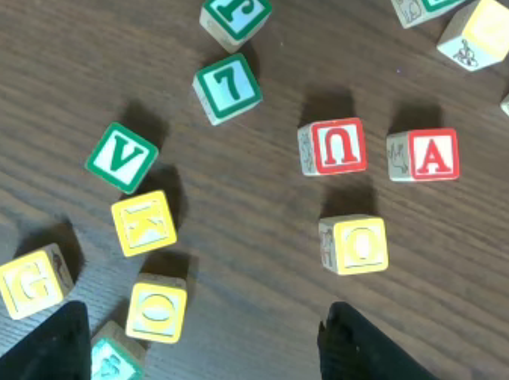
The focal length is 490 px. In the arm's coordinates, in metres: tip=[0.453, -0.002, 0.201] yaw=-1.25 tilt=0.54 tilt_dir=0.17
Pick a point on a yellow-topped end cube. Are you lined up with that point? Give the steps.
Yellow-topped end cube: pixel (157, 306)
Going straight down, the gripper lands at: (170, 242)
Error right in the image ≈ -0.006 m
Error up in the image ≈ -0.035 m
Image right, in the arm's axes = (cos(yaw), sin(yaw)) = (cos(-1.25), sin(-1.25)) = (0.315, -0.949)
Image up, in the arm's axes = (-sin(yaw), cos(yaw)) = (0.949, 0.315)
Move = error right * image right + error up * image up = -0.006 * (0.315, -0.949) + (-0.035) * (0.949, 0.315) = (-0.035, -0.005) m
New position = tip + move = (0.453, -0.002) + (-0.035, -0.005) = (0.418, -0.007) m
Length of the move = sqrt((-0.035)^2 + (-0.005)^2) = 0.035 m
Lined up (within 0.02 m)? 0.035 >= 0.02, so no
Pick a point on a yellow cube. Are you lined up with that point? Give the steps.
Yellow cube: pixel (141, 211)
Going straight down, the gripper lands at: (170, 242)
Error right in the image ≈ -0.016 m
Error up in the image ≈ 0.017 m
Image right, in the arm's axes = (cos(yaw), sin(yaw)) = (cos(-1.25), sin(-1.25)) = (0.315, -0.949)
Image up, in the arm's axes = (-sin(yaw), cos(yaw)) = (0.949, 0.315)
Move = error right * image right + error up * image up = -0.016 * (0.315, -0.949) + 0.017 * (0.949, 0.315) = (0.011, 0.021) m
New position = tip + move = (0.453, -0.002) + (0.011, 0.021) = (0.464, 0.019) m
Length of the move = sqrt(0.011^2 + 0.021^2) = 0.024 m
Lined up (within 0.02 m)? 0.024 >= 0.02, so no
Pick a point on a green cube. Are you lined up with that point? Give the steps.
Green cube: pixel (124, 156)
Going straight down, the gripper lands at: (170, 242)
Error right in the image ≈ -0.026 m
Error up in the image ≈ 0.048 m
Image right, in the arm's axes = (cos(yaw), sin(yaw)) = (cos(-1.25), sin(-1.25)) = (0.315, -0.949)
Image up, in the arm's axes = (-sin(yaw), cos(yaw)) = (0.949, 0.315)
Move = error right * image right + error up * image up = -0.026 * (0.315, -0.949) + 0.048 * (0.949, 0.315) = (0.037, 0.040) m
New position = tip + move = (0.453, -0.002) + (0.037, 0.040) = (0.490, 0.038) m
Length of the move = sqrt(0.037^2 + 0.040^2) = 0.054 m
Lined up (within 0.02 m)? 0.054 >= 0.02, so no
